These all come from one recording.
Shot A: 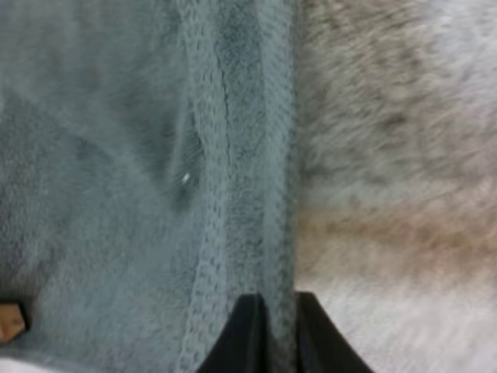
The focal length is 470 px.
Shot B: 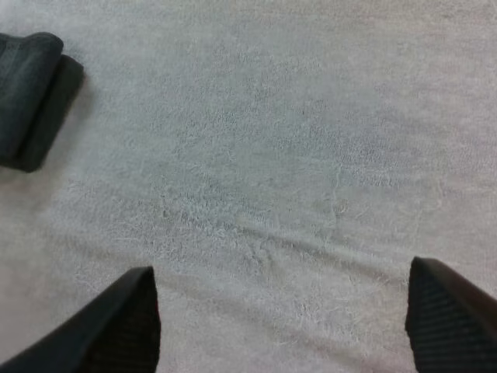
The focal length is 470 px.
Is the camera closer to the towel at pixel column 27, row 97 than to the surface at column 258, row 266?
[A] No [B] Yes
A
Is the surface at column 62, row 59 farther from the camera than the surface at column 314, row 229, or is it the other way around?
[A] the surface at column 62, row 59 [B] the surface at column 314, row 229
A
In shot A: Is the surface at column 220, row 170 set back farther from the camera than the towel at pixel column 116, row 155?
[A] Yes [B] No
B
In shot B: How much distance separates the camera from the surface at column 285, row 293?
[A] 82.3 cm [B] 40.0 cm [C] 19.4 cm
B
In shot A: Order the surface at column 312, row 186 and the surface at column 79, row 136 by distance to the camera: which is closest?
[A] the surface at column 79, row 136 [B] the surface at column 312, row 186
B
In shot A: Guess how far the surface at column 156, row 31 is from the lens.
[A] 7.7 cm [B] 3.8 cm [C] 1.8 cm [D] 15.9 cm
D
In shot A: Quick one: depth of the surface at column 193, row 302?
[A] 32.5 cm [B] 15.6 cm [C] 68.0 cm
B
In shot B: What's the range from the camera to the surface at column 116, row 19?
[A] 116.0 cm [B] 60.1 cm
B
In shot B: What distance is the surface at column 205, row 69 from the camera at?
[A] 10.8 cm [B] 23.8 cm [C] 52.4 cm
C
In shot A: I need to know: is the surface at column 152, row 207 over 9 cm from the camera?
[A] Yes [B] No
A
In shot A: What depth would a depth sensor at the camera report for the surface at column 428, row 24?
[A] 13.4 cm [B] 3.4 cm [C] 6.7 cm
A
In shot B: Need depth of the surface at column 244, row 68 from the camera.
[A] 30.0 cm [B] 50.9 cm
B
